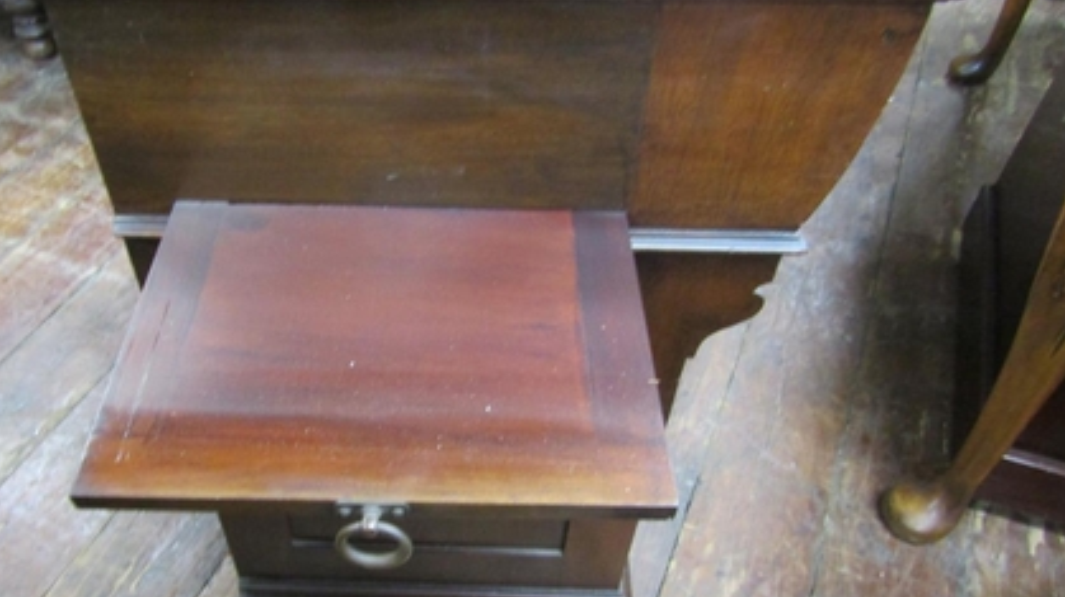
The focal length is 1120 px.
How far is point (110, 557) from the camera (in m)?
1.177
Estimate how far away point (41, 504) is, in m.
1.224
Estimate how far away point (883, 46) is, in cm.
82.1
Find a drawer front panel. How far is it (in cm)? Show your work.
Location: (435, 544)
Opposite edges: (227, 534), (629, 550)
Apparent size = sqrt((629 - 227)^2 + (550 - 534)^2) = 402 px
Physical size: about 34.8 cm
Depth = focal length * physical size / apparent size = 1120 * 34.8 / 402 = 97.0 cm
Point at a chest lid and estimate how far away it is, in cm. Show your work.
Location: (387, 364)
Opposite edges: (118, 369), (651, 359)
Apparent size = sqrt((651 - 118)^2 + (369 - 359)^2) = 533 px
Physical size: about 40.2 cm
Depth = focal length * physical size / apparent size = 1120 * 40.2 / 533 = 84.5 cm
